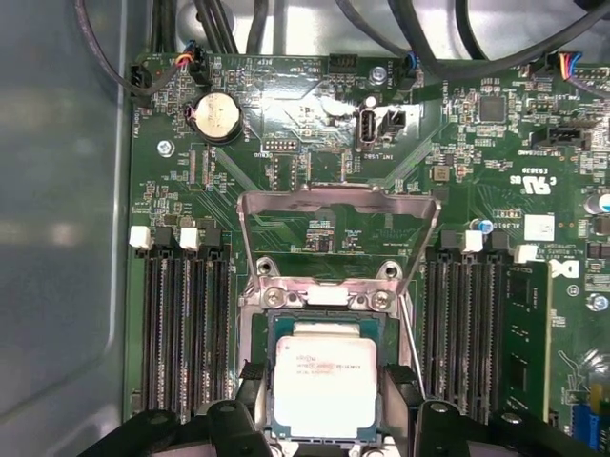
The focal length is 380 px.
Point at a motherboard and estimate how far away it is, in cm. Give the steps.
Pixel: (500, 267)
Endpoints: (365, 389), (381, 57)
Size in the image = √((381 - 365)² + (389 - 57)²) = 332 px
Actual size ≈ 14.8 cm
Distance from the camera = focal length · actual size / size in the image = 380 · 14.8 / 332 = 16.9 cm
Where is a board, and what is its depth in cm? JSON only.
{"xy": [467, 148], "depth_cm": 17.0}
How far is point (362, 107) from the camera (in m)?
0.163
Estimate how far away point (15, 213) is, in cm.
11.0
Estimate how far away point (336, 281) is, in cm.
16.9
